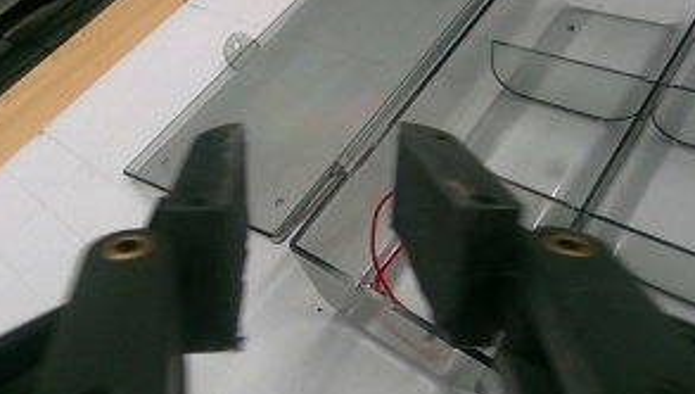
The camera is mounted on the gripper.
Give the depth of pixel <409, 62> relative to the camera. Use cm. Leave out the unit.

24.3

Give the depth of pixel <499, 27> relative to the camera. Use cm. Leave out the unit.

20.9

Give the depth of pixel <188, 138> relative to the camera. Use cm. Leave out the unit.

24.1

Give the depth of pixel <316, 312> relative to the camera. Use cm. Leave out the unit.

18.4

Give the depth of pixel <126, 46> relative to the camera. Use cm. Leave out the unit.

32.3

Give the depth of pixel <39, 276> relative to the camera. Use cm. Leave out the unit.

21.6

